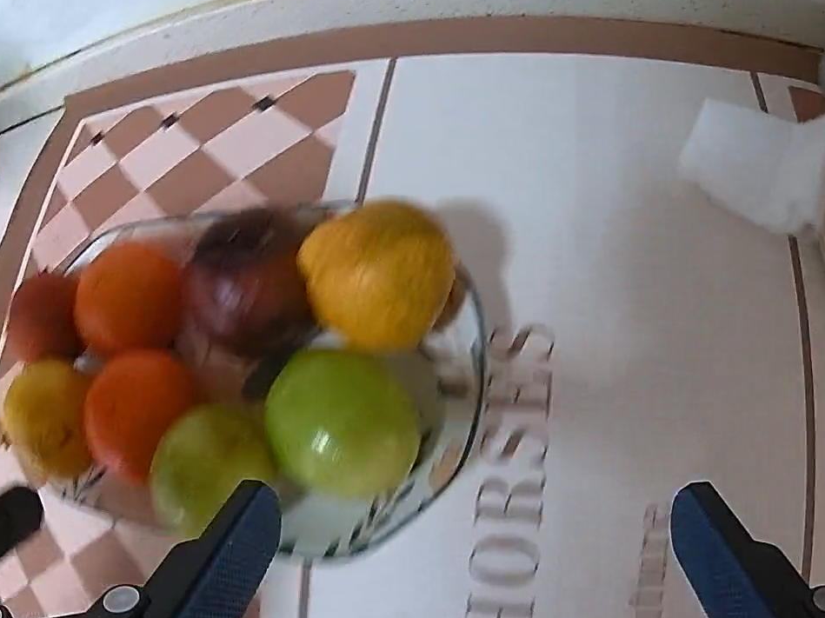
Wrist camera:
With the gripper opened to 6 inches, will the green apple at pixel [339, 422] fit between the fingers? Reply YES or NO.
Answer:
YES
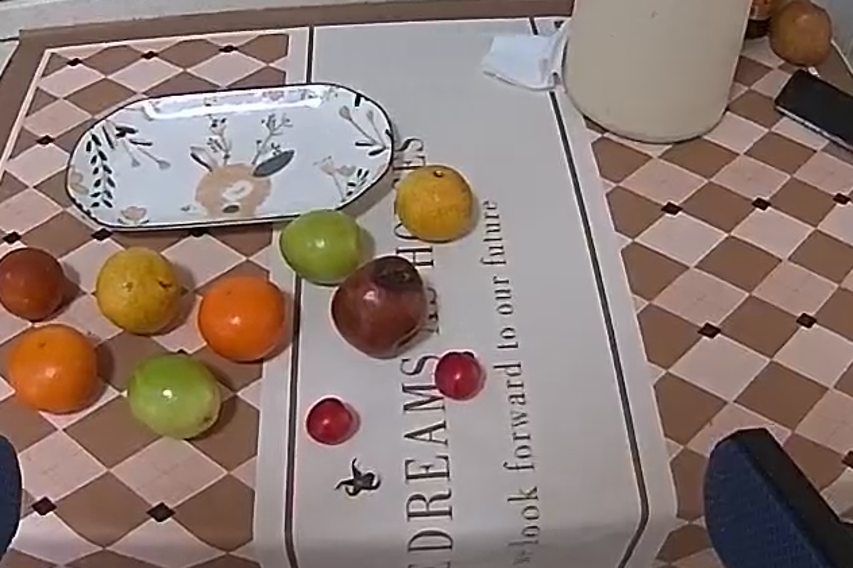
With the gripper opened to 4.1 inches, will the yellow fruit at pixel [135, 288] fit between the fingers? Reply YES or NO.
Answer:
YES
